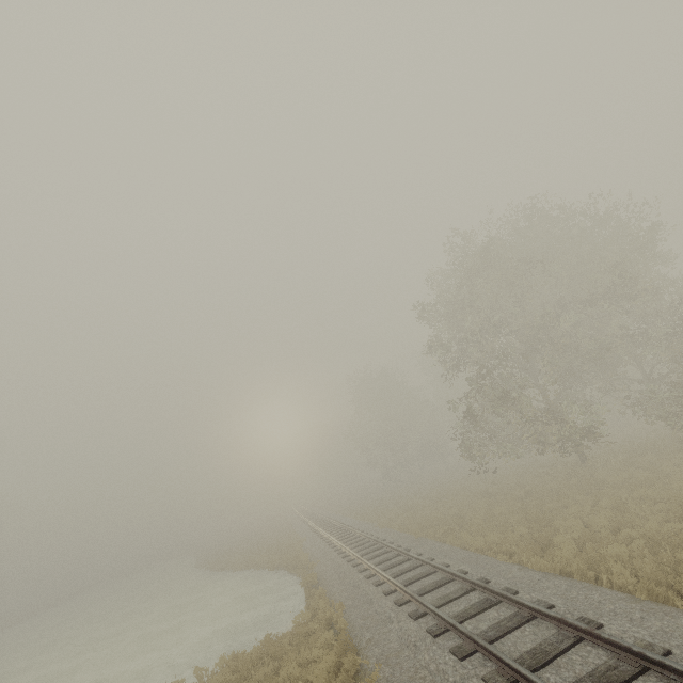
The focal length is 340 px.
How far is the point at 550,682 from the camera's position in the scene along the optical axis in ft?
18.4

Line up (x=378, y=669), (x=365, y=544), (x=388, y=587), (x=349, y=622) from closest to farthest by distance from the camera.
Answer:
(x=378, y=669), (x=349, y=622), (x=388, y=587), (x=365, y=544)

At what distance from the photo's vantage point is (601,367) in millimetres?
21266

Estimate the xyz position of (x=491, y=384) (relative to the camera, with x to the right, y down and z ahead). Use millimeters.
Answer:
(8877, 2559, 20219)

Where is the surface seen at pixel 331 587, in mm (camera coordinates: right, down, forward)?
(-432, 10484, 14555)

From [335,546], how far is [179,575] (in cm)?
2793

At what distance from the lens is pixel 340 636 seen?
30.0ft

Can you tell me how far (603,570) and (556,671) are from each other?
15.2 feet

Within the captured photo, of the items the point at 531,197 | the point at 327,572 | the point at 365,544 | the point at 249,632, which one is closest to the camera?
the point at 249,632

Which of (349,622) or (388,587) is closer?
(349,622)

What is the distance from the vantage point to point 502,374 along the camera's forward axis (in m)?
20.4

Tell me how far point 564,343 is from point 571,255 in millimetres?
5736

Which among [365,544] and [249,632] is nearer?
[249,632]

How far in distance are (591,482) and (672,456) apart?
456 centimetres

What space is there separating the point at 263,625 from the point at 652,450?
22.4 metres

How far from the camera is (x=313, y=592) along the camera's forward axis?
1523cm

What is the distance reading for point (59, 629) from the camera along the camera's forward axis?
108 feet

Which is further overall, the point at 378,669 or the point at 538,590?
the point at 538,590

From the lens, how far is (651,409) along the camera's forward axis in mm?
18875

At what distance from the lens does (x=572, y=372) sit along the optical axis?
2194 cm
